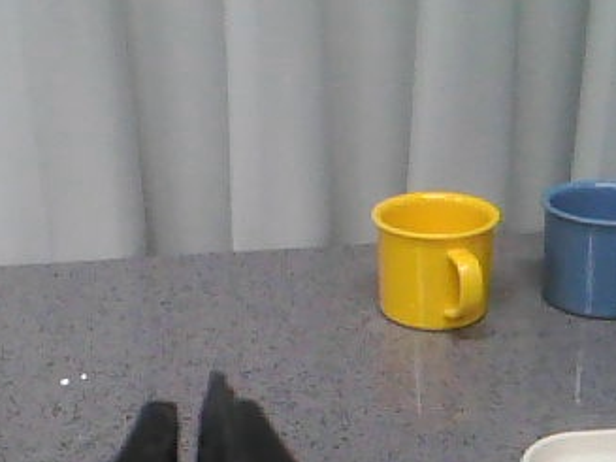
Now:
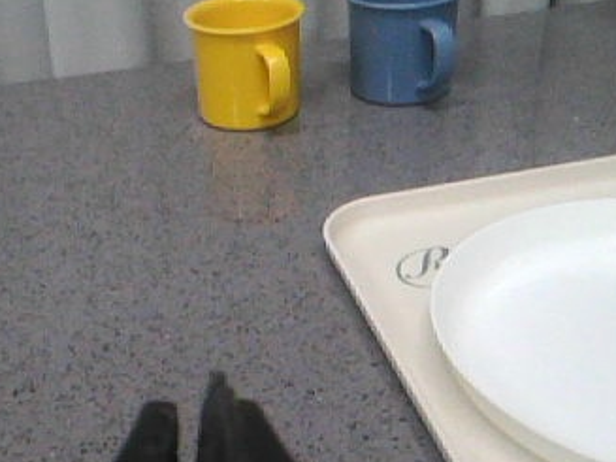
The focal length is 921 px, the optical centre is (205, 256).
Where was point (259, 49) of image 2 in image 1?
[450, 255]
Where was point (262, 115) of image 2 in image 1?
[448, 318]
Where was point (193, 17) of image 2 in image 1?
[380, 215]
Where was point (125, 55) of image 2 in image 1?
[304, 234]
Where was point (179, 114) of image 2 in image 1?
[359, 304]
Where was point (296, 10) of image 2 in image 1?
[491, 216]
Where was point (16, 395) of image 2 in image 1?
out of view
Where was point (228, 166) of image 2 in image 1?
[411, 371]
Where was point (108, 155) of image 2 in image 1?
[285, 344]
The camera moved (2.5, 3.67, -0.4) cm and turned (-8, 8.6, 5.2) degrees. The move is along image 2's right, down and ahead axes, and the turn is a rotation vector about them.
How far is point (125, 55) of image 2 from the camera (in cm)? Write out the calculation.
In image 1: (304, 234)
Lens distortion: small
With the camera's turn undone = (304, 234) rotated by (8, -8.6, -5.2) degrees = (157, 102)
Shift in y = 102 - 55 = 47 px
Pixels from centre = 102 - 256 = -154 px
Depth = (focal length * move down - pixels from centre * move ahead) / shift = (921 * 3.67 - (-154) * (-0.4)) / 47 = (3380.07 - 61.6) / 47 = 3318.47 / 47 = 70.6 cm
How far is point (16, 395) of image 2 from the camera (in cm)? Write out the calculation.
In image 1: out of view, so can't triangulate
Estimated depth ≈ 38.5 cm
